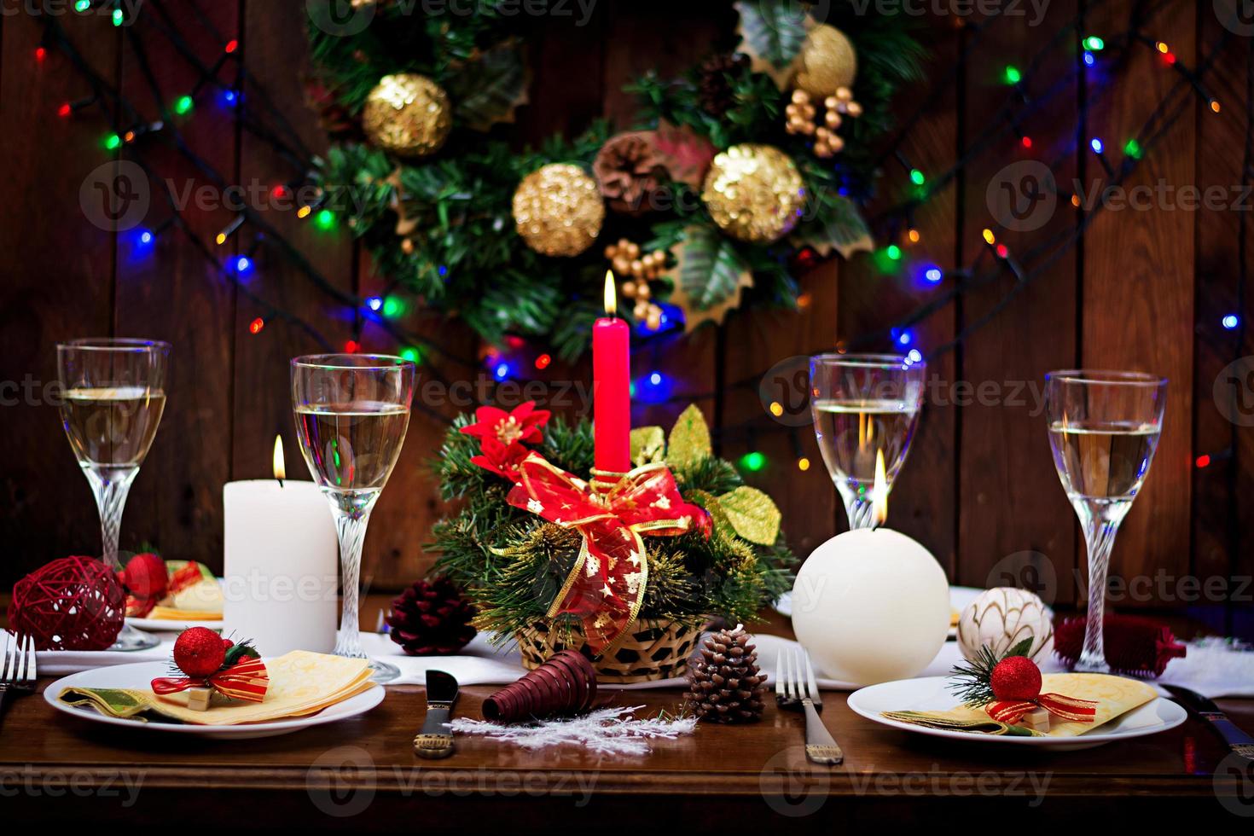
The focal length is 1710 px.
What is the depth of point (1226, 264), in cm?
152.8
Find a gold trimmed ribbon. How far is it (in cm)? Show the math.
Pixel: (607, 538)
Edge pixels: (600, 485), (619, 641)
Apparent span = sqrt((619 - 600)^2 + (641 - 485)^2) = 157 px
True span: about 10.1 cm
Distance = focal length * true span / apparent span = 1710 * 10.1 / 157 = 110.0 cm
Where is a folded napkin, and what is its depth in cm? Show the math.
Pixel: (280, 701)
Edge pixels: (61, 701), (370, 681)
Apparent span = sqrt((370 - 61)^2 + (701 - 681)^2) = 310 px
True span: about 18.3 cm
Distance = focal length * true span / apparent span = 1710 * 18.3 / 310 = 100.9 cm
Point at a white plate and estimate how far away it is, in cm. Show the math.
Pixel: (944, 699)
Edge pixels: (849, 702), (1178, 724)
Apparent span = sqrt((1178 - 849)^2 + (724 - 702)^2) = 330 px
True span: about 20.1 cm
Distance = focal length * true span / apparent span = 1710 * 20.1 / 330 = 104.2 cm
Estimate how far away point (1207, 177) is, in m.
1.527
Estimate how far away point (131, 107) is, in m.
1.542
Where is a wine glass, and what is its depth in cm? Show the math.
Pixel: (352, 455)
Edge pixels: (350, 355), (375, 681)
Apparent span = sqrt((375 - 350)^2 + (681 - 355)^2) = 327 px
True span: about 21.2 cm
Distance = focal length * true span / apparent span = 1710 * 21.2 / 327 = 110.9 cm
